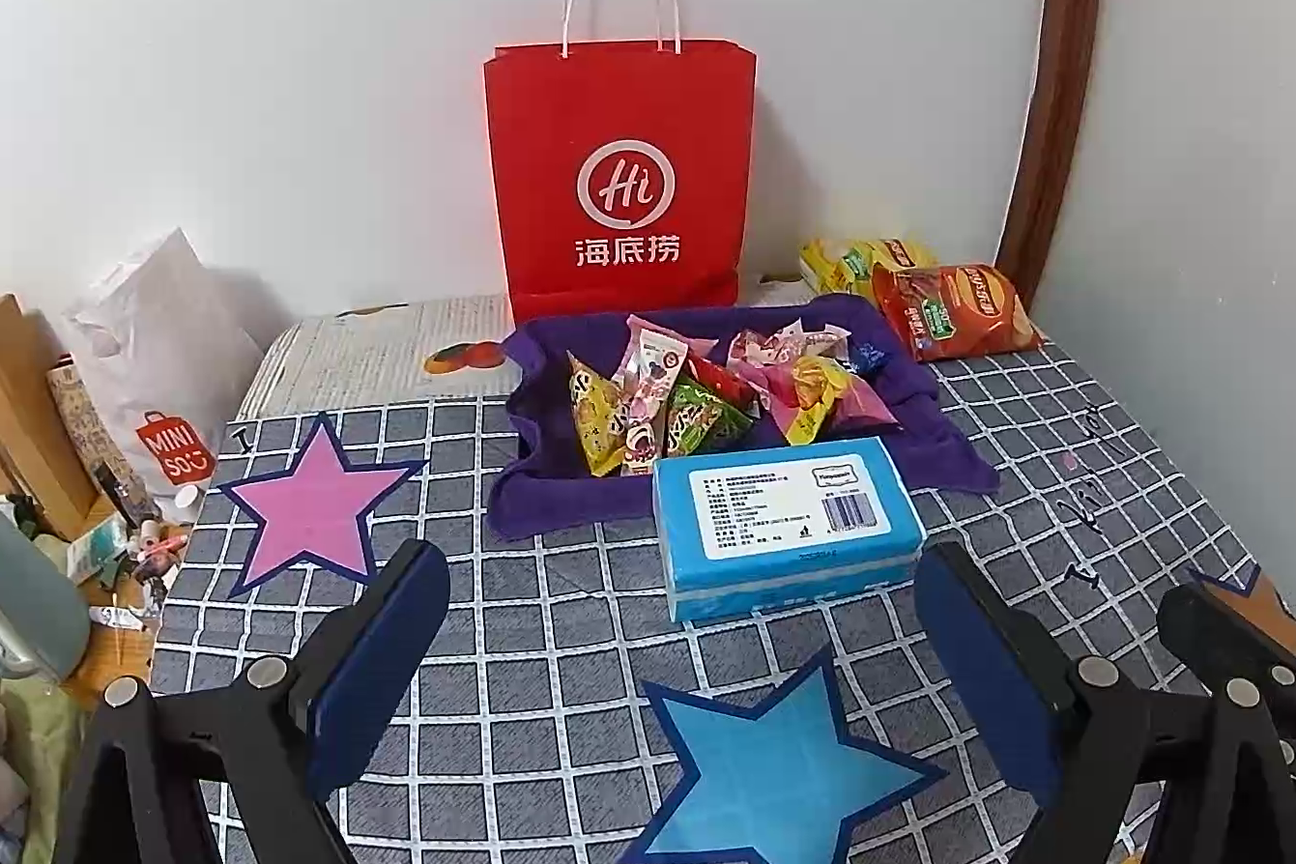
- Out of the pink star @ <313, 509> and the orange chip bag @ <946, 313>, which is closer in?
A) the orange chip bag
B) the pink star
- B) the pink star
- Set the gripper width for the blue box: how wide is it?
A) 99 millimetres
B) 205 millimetres
- A) 99 millimetres
- distance camera the blue star @ <775, 789>
A) 254 millimetres
B) 78 millimetres
C) 141 millimetres
- A) 254 millimetres
- what is distance of the blue box to the camera
A) 478 millimetres
B) 333 millimetres
- B) 333 millimetres
- Please give distance of the pink star @ <313, 509> from the blue box @ <780, 527>.
A) 344 millimetres
B) 173 millimetres
- A) 344 millimetres
